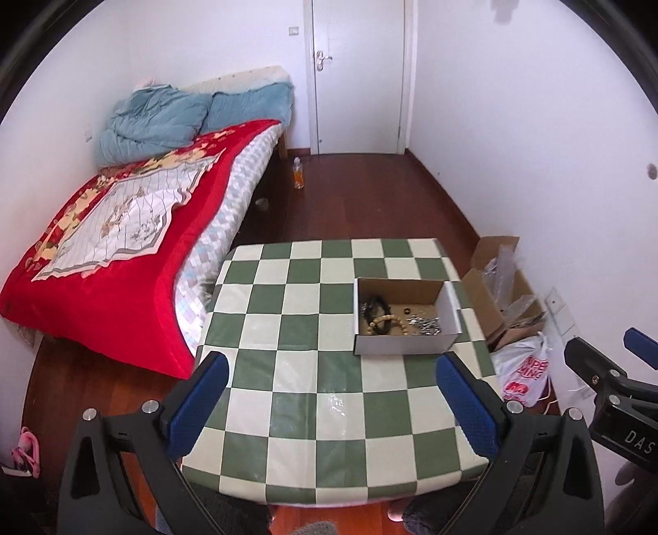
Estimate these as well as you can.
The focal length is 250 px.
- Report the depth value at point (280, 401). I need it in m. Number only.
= 0.380
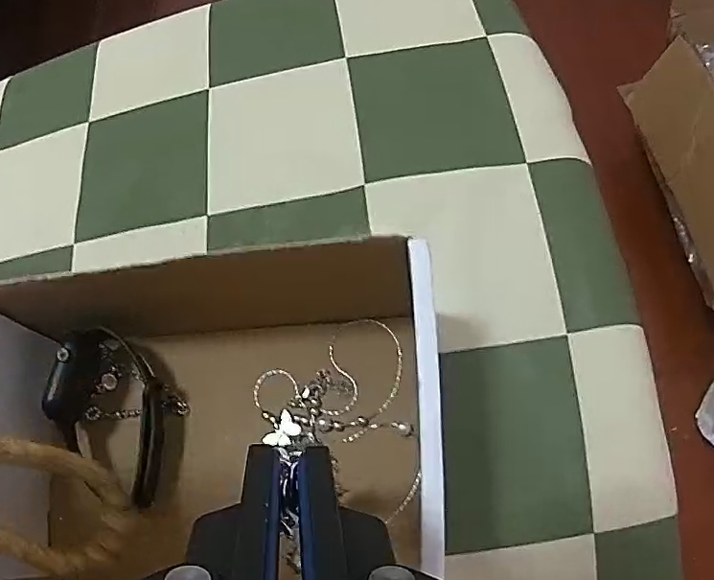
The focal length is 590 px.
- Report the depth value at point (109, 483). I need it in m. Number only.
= 0.221
